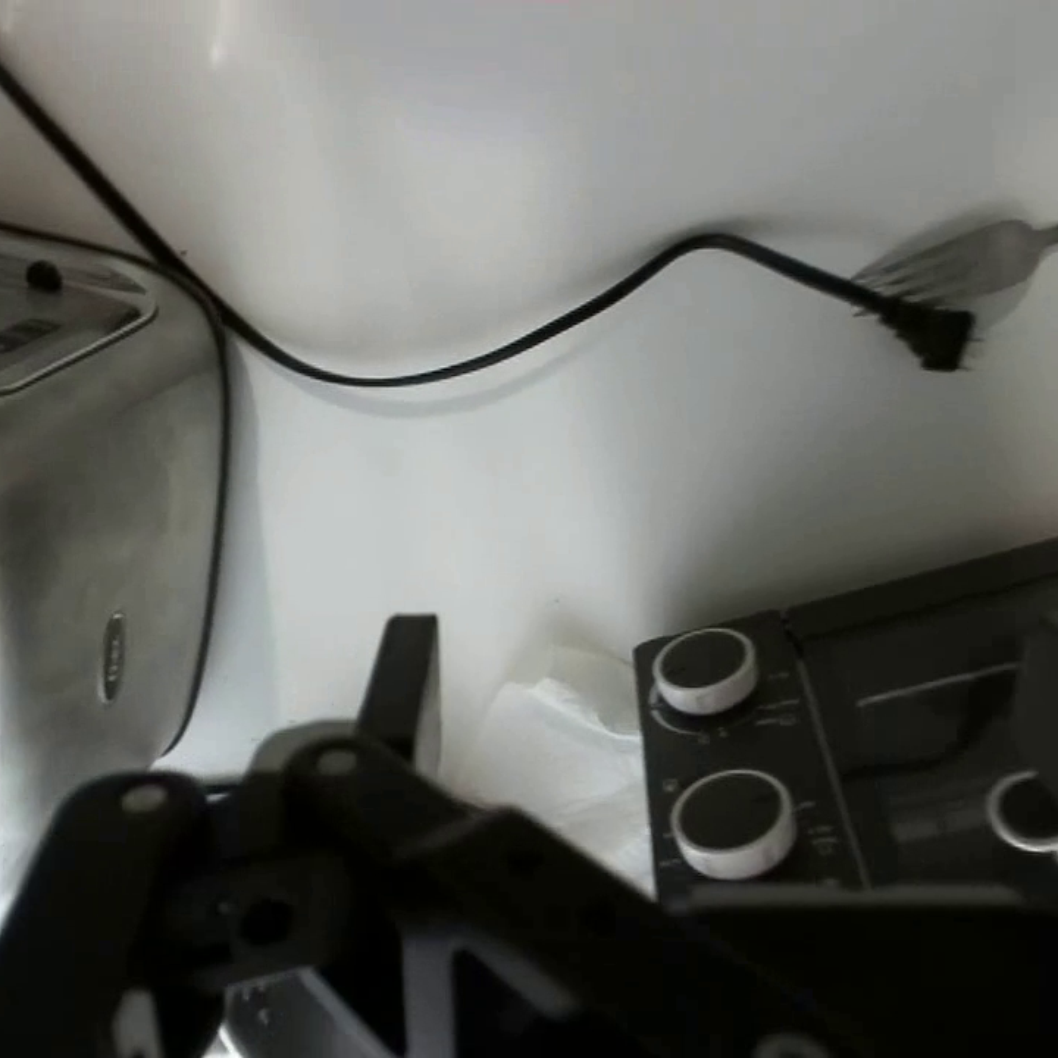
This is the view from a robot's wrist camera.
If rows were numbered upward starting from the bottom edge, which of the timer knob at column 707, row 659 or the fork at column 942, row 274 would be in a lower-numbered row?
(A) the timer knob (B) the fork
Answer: (A) the timer knob
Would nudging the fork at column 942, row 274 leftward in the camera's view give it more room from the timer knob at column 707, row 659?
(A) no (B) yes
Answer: (A) no
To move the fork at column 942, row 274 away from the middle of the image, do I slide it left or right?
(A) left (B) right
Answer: (B) right
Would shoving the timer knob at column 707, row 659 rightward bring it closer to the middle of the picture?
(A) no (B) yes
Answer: (A) no
